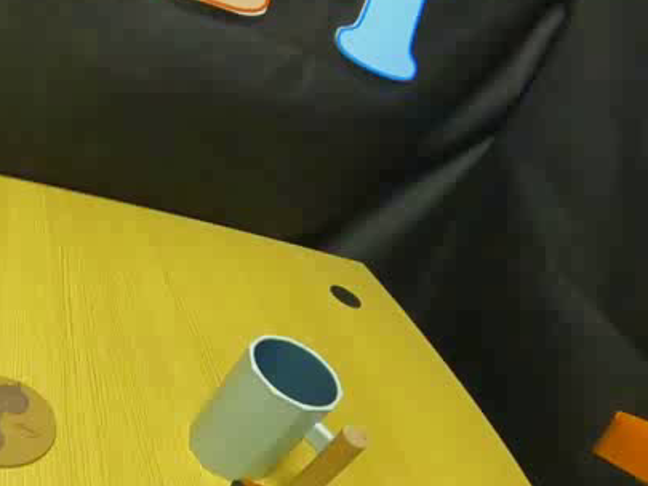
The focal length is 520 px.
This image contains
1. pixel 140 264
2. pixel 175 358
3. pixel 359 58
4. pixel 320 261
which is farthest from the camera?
pixel 320 261

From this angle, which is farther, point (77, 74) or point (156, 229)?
point (156, 229)

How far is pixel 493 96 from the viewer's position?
0.749m

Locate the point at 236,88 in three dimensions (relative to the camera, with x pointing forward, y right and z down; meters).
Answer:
(0.579, -0.091, -0.207)

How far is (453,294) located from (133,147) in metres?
0.544

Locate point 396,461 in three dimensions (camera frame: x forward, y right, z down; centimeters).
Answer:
(45.3, 8.7, 22.6)

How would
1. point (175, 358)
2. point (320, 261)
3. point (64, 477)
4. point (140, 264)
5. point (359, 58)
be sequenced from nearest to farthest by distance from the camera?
point (64, 477) → point (175, 358) → point (140, 264) → point (359, 58) → point (320, 261)

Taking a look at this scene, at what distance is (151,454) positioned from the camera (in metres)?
0.306

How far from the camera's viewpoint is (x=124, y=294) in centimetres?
44.6

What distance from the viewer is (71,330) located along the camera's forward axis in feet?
1.192

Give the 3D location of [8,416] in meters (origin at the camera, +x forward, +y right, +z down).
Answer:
(0.258, -0.190, 0.127)

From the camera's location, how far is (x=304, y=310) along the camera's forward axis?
0.609 meters

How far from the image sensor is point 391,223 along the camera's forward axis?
77.7 cm

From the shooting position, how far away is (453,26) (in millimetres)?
672

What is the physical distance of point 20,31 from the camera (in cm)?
41.9

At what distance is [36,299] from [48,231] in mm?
128

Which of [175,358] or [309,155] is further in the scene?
[309,155]

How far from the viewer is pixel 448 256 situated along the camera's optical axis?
2.600ft

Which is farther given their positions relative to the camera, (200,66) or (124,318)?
(200,66)

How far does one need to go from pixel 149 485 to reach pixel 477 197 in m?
0.653

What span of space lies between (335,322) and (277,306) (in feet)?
0.294

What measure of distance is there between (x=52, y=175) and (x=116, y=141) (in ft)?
0.303

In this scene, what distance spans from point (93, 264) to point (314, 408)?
28.9 centimetres
